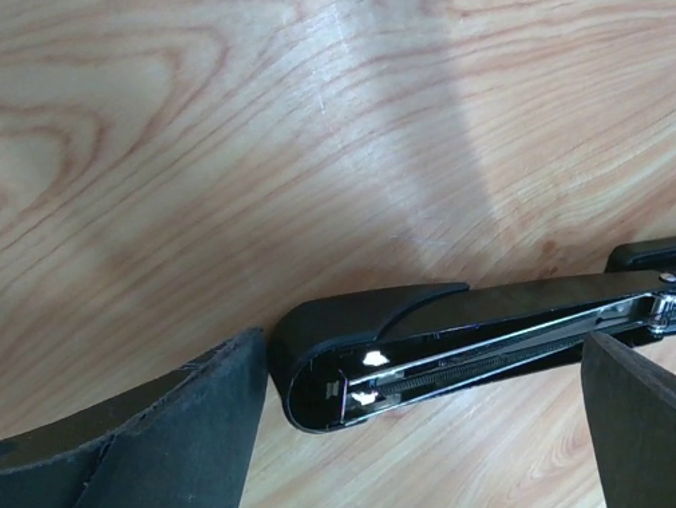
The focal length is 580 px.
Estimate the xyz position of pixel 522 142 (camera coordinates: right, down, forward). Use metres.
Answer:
(0.056, -0.034, 0.170)

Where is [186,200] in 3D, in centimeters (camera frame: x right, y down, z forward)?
(-3.3, -1.2, 13.6)

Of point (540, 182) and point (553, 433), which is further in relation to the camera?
point (553, 433)

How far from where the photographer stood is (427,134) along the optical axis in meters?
0.155

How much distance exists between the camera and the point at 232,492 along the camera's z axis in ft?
0.406

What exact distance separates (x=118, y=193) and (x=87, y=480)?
0.071m

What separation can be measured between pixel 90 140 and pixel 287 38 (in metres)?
0.046

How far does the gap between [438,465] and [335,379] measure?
9.5cm

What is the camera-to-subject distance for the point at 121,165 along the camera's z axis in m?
0.128

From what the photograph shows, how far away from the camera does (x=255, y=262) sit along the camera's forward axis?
5.87 inches

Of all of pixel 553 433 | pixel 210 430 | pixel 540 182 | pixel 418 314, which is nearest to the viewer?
pixel 210 430

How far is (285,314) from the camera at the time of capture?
159 millimetres

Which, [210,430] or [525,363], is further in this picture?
[525,363]

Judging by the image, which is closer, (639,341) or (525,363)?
(525,363)

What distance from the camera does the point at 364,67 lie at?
0.141 m

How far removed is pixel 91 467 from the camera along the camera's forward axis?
7.5 cm

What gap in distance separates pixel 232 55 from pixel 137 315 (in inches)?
2.47

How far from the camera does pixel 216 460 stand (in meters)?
0.115

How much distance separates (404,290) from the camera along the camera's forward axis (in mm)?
168

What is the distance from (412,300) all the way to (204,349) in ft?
0.185

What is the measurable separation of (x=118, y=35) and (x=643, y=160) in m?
0.170

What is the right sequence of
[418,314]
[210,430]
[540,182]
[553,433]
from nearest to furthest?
[210,430] < [418,314] < [540,182] < [553,433]

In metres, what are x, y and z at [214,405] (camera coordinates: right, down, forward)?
(-0.023, 0.029, 0.114)
